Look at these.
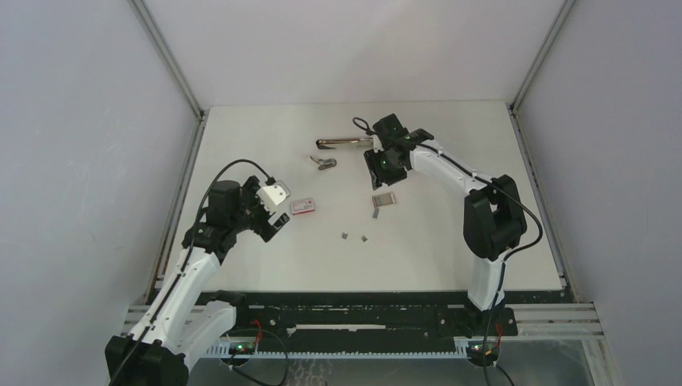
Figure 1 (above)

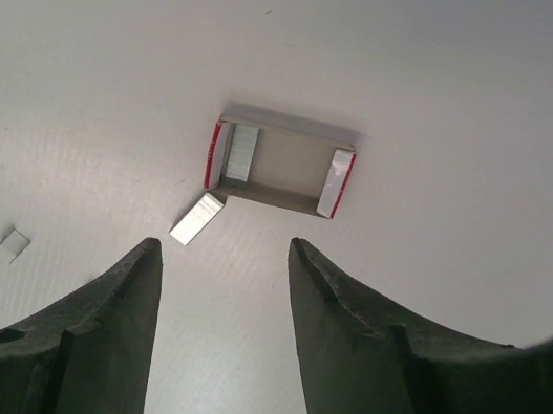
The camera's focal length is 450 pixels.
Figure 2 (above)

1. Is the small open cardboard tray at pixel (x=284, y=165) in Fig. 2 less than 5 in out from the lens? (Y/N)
N
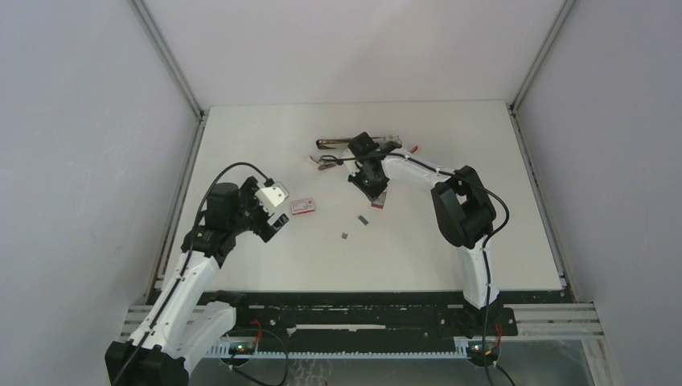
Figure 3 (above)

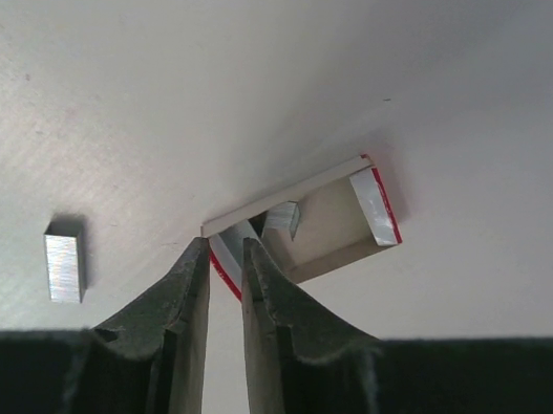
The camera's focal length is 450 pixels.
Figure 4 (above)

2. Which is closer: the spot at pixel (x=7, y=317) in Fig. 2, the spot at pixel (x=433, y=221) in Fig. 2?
the spot at pixel (x=433, y=221) in Fig. 2
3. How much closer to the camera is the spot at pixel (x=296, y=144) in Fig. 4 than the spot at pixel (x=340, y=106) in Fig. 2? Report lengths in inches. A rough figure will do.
2 in
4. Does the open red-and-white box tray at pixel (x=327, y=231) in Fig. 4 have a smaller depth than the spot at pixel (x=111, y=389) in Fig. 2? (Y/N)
N
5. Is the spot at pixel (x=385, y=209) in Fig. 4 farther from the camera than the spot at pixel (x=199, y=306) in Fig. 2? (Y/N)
N
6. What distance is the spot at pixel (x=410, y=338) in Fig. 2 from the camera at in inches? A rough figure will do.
3 in
